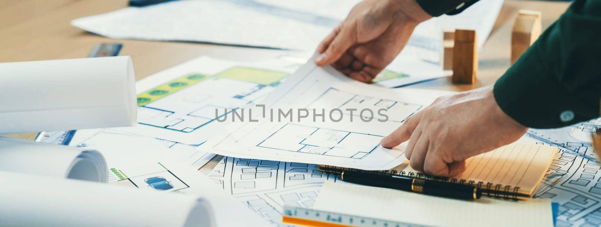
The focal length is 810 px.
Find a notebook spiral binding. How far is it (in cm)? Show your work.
Location: (481, 185)
Opposite edges: (321, 165), (519, 194)
Apparent size = √((519 − 321)² + (194 − 165)²) = 200 px
Actual size ≈ 18.4 cm
Distance from the camera = focal length × actual size / apparent size = 810 × 18.4 / 200 = 74.5 cm
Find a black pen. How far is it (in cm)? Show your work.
Location: (412, 185)
Opposite edges: (340, 175), (480, 193)
Apparent size = √((480 − 340)² + (193 − 175)²) = 141 px
Actual size ≈ 13.3 cm
Distance from the camera = focal length × actual size / apparent size = 810 × 13.3 / 141 = 76.4 cm
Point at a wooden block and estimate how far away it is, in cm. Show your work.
Location: (464, 57)
Opposite edges: (464, 83), (465, 30)
Apparent size = √((465 − 464)² + (83 − 30)²) = 53 px
Actual size ≈ 6.8 cm
Distance from the camera = focal length × actual size / apparent size = 810 × 6.8 / 53 = 103.9 cm
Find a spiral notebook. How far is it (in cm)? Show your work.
Location: (493, 169)
Opposite edges: (321, 169), (548, 166)
Apparent size = √((548 − 321)² + (169 − 166)²) = 227 px
Actual size ≈ 21.8 cm
Distance from the camera = focal length × actual size / apparent size = 810 × 21.8 / 227 = 77.8 cm
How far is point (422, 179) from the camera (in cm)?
76.3
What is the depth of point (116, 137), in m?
0.901
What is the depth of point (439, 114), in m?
0.769
